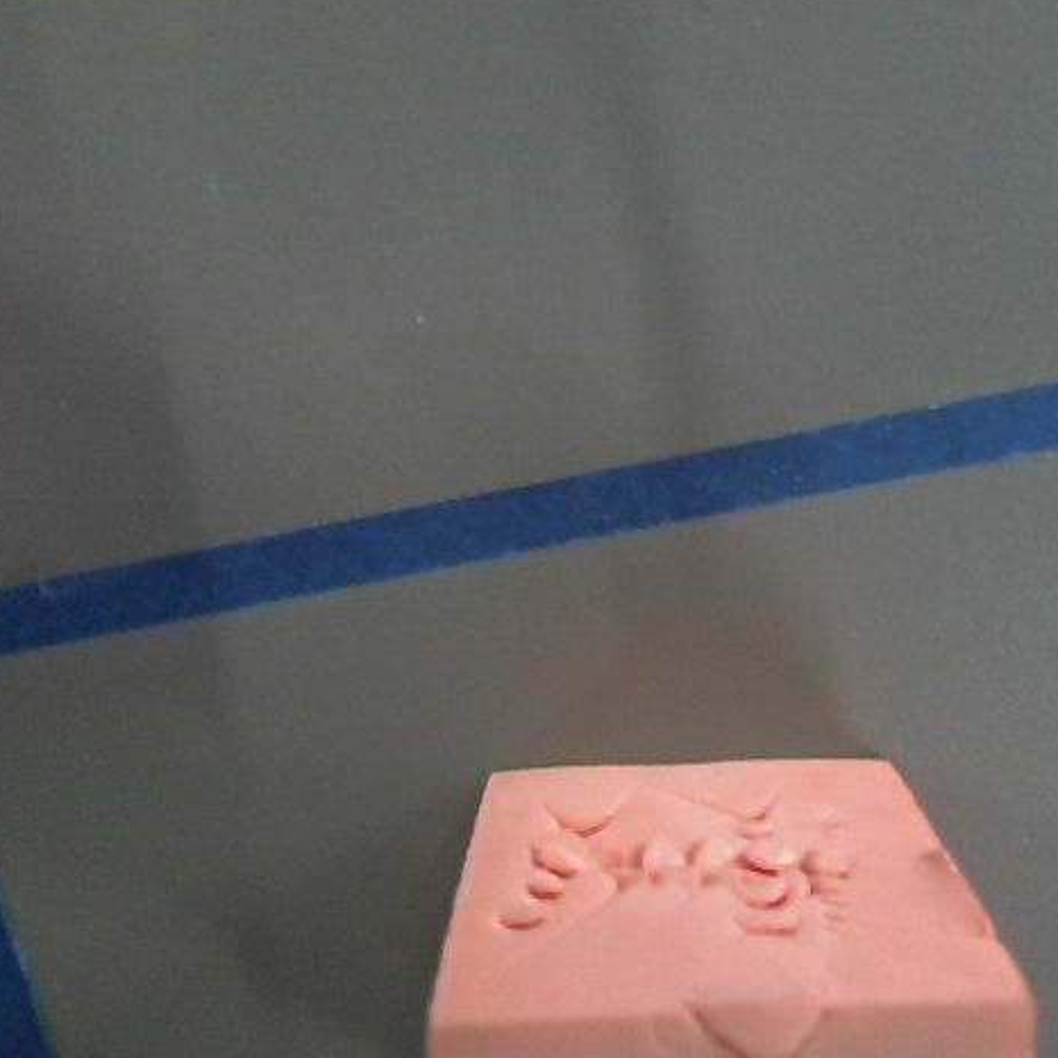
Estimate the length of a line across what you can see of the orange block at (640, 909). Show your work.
Physical size: about 6.1 cm
Opposite edges: (455, 909), (981, 909)
Size in pixels = 981 - 455 = 526 px
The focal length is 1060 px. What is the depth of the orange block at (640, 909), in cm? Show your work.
Depth = focal length * physical size / size in pixels = 1060 * 6.1 / 526 = 12.3 cm
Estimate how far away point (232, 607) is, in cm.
15.3
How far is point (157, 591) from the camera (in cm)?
15.1
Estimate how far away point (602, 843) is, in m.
0.139
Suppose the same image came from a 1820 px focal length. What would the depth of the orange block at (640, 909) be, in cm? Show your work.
Depth = focal length * physical size / size in pixels = 1820 * 6.1 / 526 = 21.1 cm
